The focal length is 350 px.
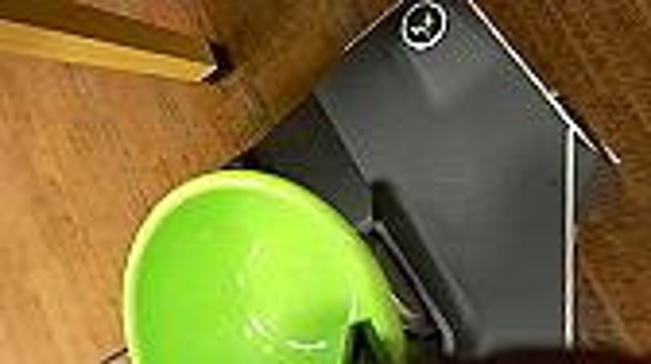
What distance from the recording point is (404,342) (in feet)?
0.417

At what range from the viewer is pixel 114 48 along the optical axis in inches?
25.61

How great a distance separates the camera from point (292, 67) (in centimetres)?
82.5

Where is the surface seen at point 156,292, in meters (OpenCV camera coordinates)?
(-0.072, 0.048, 0.150)

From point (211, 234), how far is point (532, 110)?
1.156 ft

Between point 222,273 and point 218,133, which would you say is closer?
point 222,273

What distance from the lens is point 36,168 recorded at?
5.155ft

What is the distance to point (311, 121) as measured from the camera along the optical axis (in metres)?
0.559

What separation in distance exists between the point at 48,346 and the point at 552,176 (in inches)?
90.03

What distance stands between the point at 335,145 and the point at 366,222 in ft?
0.412

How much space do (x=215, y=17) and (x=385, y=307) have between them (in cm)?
97.7

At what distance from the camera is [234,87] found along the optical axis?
3.011 ft

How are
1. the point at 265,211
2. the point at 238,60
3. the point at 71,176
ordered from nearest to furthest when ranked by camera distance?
the point at 265,211
the point at 238,60
the point at 71,176

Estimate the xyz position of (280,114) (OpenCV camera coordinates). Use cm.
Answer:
(-10.7, -16.6, 85.6)

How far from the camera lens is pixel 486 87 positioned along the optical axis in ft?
1.272

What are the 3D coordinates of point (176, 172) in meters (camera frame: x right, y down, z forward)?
(-0.461, -0.030, 1.087)

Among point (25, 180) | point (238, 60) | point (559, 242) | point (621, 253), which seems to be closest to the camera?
point (559, 242)

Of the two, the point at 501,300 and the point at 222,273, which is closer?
the point at 222,273

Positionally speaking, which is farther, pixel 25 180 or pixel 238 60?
pixel 25 180

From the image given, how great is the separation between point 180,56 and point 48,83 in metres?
1.049

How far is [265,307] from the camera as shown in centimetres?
16.5

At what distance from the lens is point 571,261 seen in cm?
35.3

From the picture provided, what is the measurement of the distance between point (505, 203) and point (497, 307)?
0.382ft
